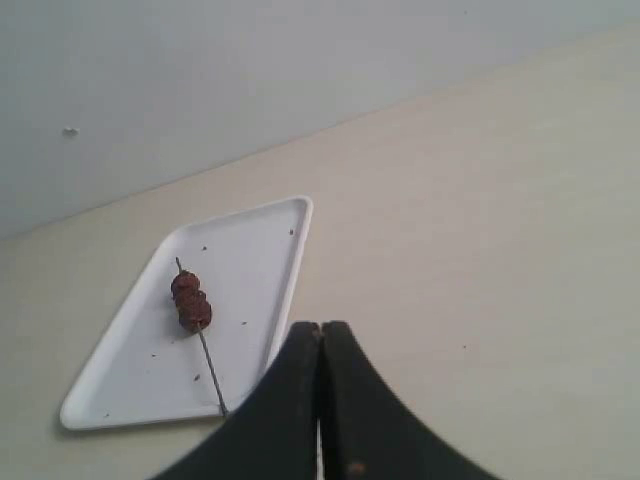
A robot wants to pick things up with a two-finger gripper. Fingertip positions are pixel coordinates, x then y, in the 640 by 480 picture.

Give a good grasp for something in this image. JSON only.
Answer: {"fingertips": [[170, 319], [220, 293]]}

